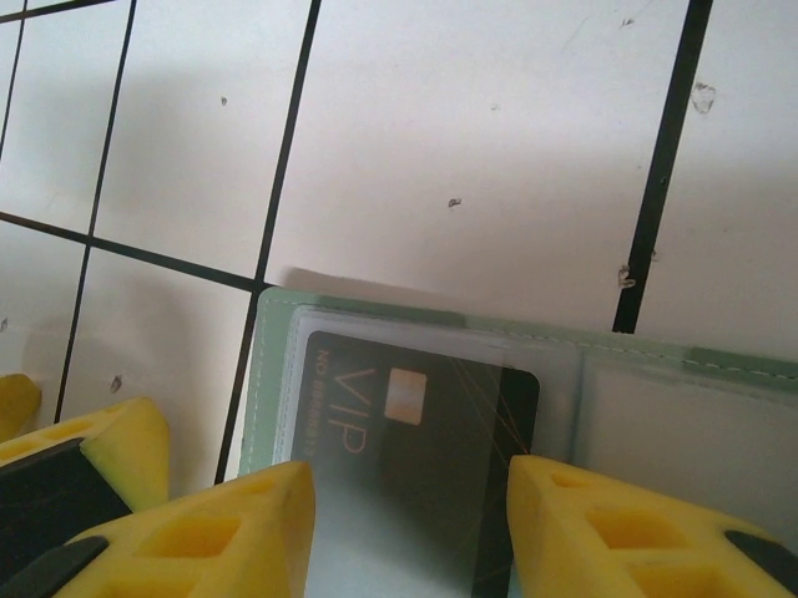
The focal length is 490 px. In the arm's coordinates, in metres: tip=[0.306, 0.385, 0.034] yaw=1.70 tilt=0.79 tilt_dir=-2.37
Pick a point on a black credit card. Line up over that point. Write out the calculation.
Black credit card: at (408, 435)
Going straight down, the gripper lands at: (443, 472)
Error right in the picture ~ -0.008 m
Error up in the picture ~ 0.007 m
Picture right, in the arm's axes = (cos(yaw), sin(yaw)) = (cos(1.70), sin(1.70)) = (-0.129, 0.992)
Picture up, in the arm's axes = (-sin(yaw), cos(yaw)) = (-0.992, -0.129)
Move = error right * picture right + error up * picture up = -0.008 * (-0.129, 0.992) + 0.007 * (-0.992, -0.129) = (-0.006, -0.009) m
Goal = tip + move = (0.306, 0.385) + (-0.006, -0.009) = (0.300, 0.376) m
Length of the move = sqrt((-0.006)**2 + (-0.009)**2) = 0.011 m
Already lined up (within 0.02 m)? 0.011 < 0.02, so yes
